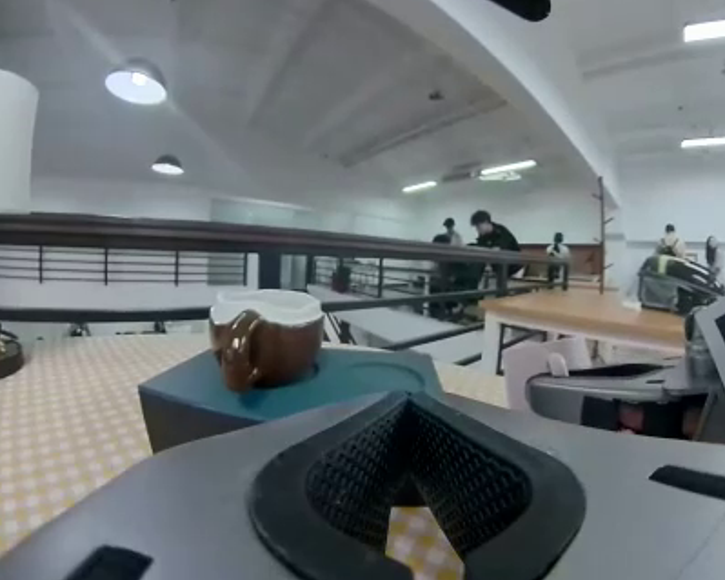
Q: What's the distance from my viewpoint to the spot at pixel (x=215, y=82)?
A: 3416 millimeters.
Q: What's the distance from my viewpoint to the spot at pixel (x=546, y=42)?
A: 1572 millimeters.
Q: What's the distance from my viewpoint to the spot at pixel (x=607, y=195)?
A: 3088 millimeters.
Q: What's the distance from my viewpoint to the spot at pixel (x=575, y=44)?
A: 1783 millimeters.
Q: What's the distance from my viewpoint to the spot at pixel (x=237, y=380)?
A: 173 millimeters.
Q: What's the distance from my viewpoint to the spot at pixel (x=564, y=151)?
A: 2089 millimeters.
